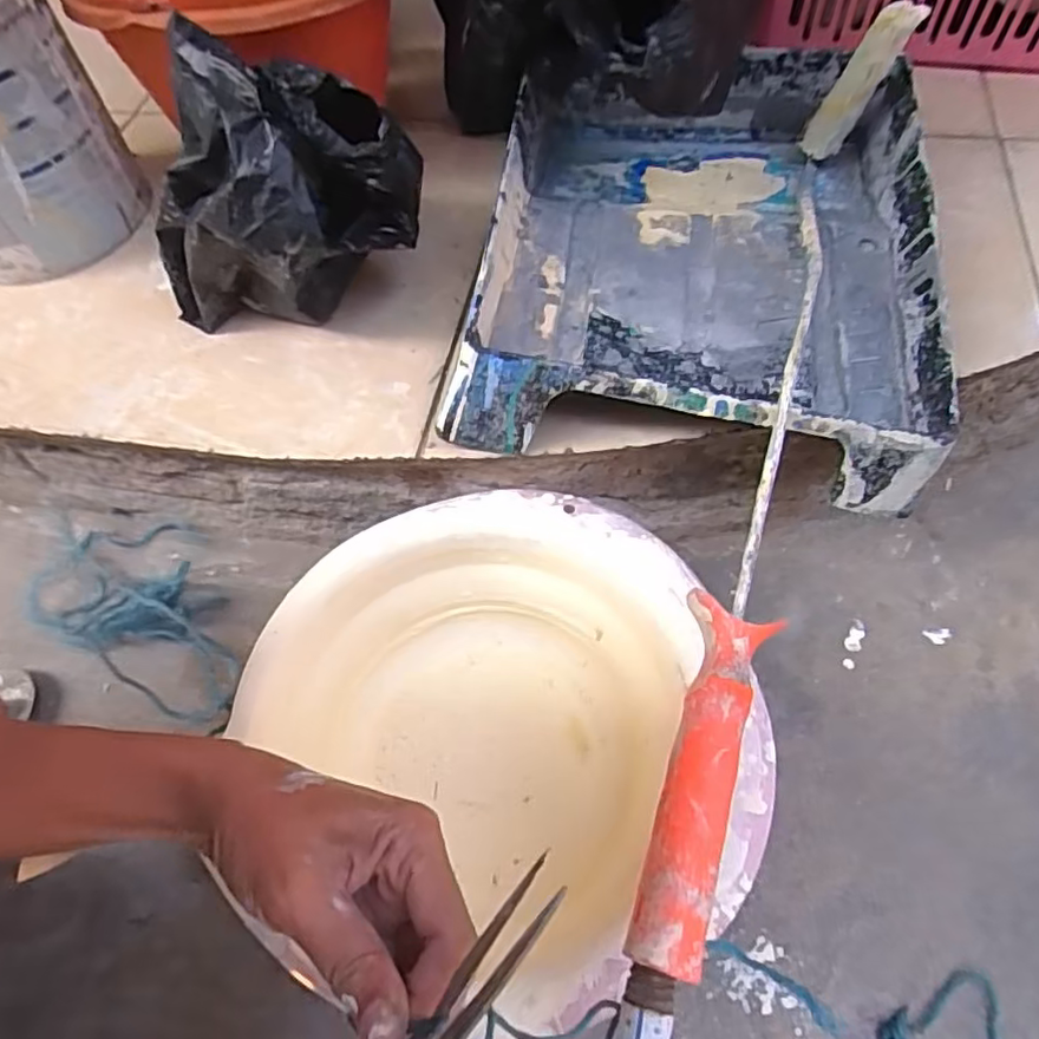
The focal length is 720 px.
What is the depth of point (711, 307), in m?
0.475
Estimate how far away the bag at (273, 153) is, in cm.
48.8
